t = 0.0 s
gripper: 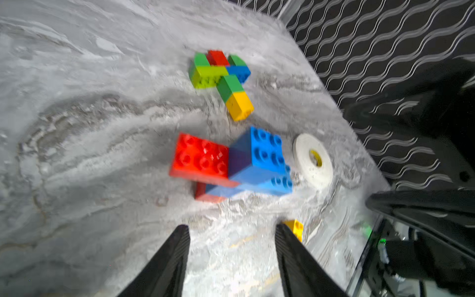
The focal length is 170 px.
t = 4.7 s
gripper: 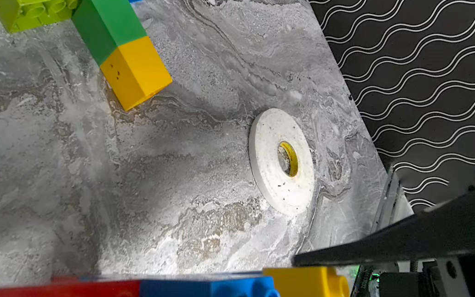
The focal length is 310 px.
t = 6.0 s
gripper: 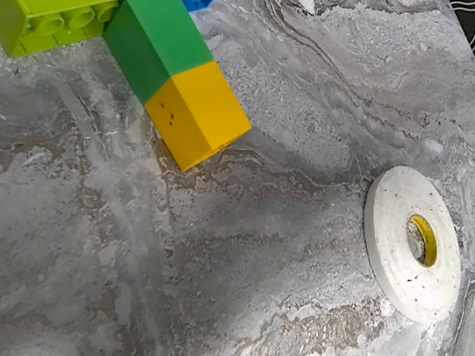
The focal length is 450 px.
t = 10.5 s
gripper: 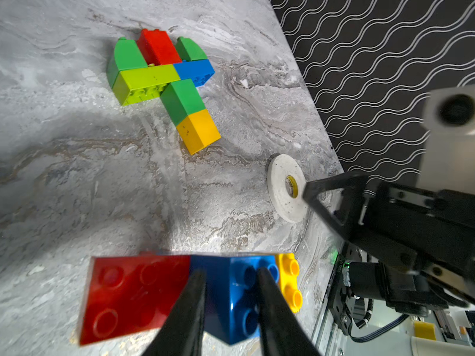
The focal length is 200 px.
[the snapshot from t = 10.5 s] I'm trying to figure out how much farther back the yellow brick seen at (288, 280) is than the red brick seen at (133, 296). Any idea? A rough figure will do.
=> 29 millimetres
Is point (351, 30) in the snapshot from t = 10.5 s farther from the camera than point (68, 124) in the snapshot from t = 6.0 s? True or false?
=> true
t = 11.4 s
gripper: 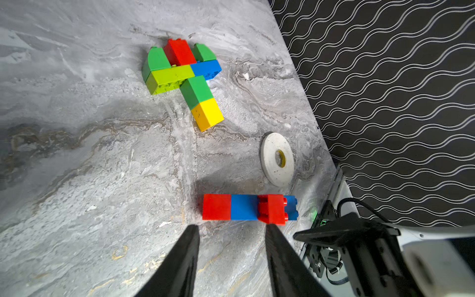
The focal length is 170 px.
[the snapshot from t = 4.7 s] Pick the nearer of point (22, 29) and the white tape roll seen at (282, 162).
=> point (22, 29)
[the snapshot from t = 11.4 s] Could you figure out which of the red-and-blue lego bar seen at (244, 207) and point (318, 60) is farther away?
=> point (318, 60)
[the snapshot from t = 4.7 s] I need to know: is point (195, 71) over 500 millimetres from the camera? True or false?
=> false
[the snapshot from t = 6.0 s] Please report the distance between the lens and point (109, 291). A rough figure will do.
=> 210 millimetres
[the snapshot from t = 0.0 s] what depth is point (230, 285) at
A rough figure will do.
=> 199 millimetres
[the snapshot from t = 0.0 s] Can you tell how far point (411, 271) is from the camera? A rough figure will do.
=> 306 millimetres
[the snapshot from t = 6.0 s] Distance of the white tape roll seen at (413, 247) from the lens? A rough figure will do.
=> 354 millimetres
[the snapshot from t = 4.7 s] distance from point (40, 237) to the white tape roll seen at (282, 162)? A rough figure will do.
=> 276 millimetres
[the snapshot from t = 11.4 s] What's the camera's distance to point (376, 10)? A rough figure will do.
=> 460 millimetres
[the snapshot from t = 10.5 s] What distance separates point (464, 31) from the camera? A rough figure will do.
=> 411 millimetres
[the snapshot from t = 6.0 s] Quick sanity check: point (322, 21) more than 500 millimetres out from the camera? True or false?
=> false
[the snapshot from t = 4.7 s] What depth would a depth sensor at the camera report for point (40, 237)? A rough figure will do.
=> 171 millimetres
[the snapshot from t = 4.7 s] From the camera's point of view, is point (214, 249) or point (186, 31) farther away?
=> point (186, 31)
